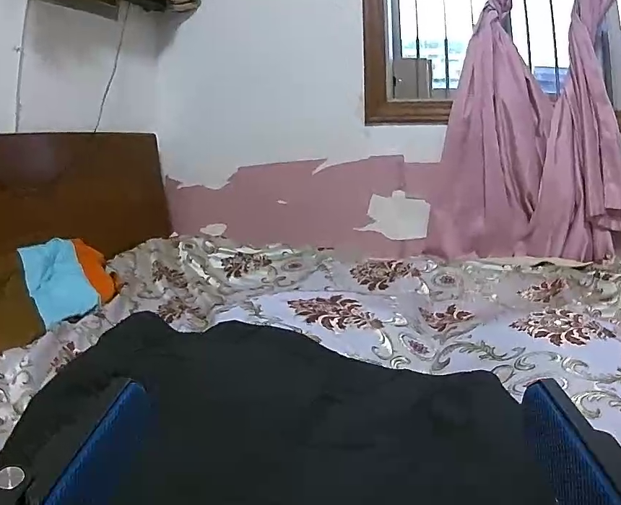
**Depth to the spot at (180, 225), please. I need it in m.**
1.83

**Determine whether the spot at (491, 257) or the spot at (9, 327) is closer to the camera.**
spot at (9, 327)

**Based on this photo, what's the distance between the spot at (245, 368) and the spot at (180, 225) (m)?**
1.52

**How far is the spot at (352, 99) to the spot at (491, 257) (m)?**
0.71

